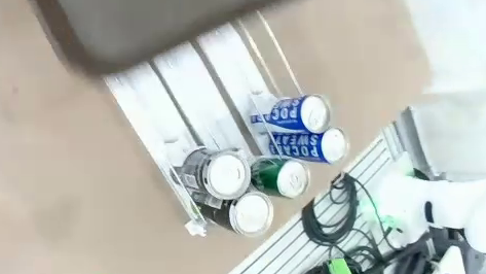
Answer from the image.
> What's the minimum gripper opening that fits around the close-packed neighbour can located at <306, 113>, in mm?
43 mm
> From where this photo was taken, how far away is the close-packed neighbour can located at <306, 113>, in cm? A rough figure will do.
47 cm
